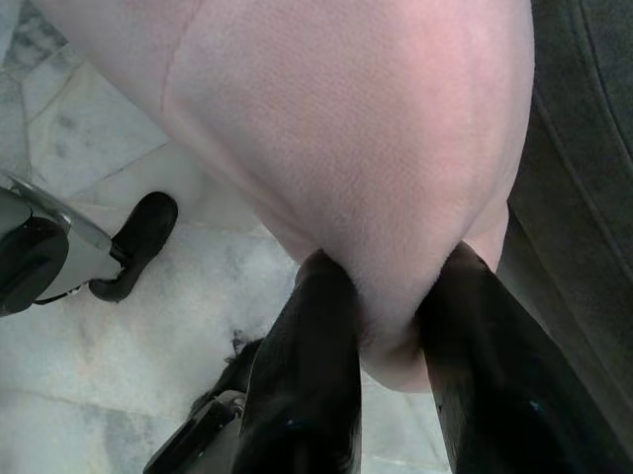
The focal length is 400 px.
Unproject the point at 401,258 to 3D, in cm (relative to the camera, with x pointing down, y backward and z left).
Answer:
(0.5, -6.5, -1.4)

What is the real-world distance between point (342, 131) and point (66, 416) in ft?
2.579

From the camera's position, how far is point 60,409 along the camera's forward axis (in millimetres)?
645

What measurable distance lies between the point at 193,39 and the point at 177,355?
66.4 centimetres

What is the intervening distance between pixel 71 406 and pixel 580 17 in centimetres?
81.4

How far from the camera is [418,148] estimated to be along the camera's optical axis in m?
0.061

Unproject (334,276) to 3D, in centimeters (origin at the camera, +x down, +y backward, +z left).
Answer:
(0.8, -6.4, -0.3)

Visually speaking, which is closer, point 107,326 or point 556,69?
point 556,69

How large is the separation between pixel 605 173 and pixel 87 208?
2.325ft

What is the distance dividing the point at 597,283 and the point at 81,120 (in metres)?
0.757

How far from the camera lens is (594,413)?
0.185 feet

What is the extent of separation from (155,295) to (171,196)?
16.6cm

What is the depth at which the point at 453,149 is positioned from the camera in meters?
0.062

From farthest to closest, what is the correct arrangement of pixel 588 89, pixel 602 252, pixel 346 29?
pixel 602 252 > pixel 588 89 > pixel 346 29

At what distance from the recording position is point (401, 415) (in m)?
0.650

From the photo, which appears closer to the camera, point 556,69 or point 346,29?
point 346,29

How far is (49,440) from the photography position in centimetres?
64.5

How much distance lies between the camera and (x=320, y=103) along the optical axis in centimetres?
6.1

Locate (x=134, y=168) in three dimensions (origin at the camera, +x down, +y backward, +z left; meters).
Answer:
(-0.097, -0.664, 0.306)

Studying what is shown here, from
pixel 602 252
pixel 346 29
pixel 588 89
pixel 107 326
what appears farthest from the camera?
pixel 107 326

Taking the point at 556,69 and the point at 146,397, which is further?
the point at 146,397

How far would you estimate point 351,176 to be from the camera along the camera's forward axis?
0.064m

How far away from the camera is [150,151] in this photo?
26.10 inches
